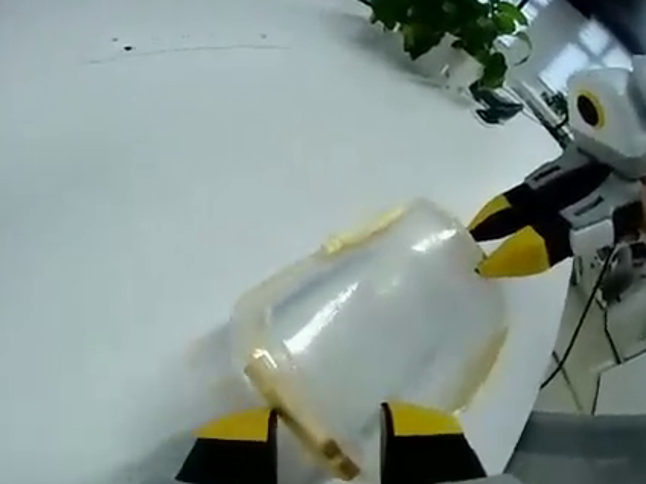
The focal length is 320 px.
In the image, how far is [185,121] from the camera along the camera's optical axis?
257mm

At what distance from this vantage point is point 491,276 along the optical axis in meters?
0.190

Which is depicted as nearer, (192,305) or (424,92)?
(192,305)

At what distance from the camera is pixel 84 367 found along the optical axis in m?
0.132

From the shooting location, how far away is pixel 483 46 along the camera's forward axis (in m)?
0.511

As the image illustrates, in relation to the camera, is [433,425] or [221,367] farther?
[221,367]

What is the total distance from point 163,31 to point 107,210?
30.3 cm

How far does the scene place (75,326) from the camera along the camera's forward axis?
0.461ft

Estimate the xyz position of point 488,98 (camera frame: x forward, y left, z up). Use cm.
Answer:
(75.0, -45.1, 40.9)

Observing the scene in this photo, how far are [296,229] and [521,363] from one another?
0.918ft

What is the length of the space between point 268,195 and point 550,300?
423mm

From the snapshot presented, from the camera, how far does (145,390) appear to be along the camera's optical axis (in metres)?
0.143

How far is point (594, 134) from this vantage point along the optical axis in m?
0.153

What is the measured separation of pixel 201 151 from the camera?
24.8cm

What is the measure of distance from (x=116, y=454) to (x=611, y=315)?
4.349m

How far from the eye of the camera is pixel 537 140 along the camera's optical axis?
3.111 ft

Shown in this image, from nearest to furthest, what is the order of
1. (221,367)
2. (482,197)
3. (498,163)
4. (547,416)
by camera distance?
(221,367) → (547,416) → (482,197) → (498,163)

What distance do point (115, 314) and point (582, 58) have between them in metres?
5.903

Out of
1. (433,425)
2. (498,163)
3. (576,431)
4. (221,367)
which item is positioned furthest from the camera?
(498,163)

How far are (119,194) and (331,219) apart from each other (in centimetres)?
17.0

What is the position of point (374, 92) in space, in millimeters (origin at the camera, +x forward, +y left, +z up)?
(453, -75, 231)

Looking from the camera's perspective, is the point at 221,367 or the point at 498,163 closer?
the point at 221,367

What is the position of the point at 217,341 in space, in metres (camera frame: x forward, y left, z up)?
(0.178, 0.063, -0.058)
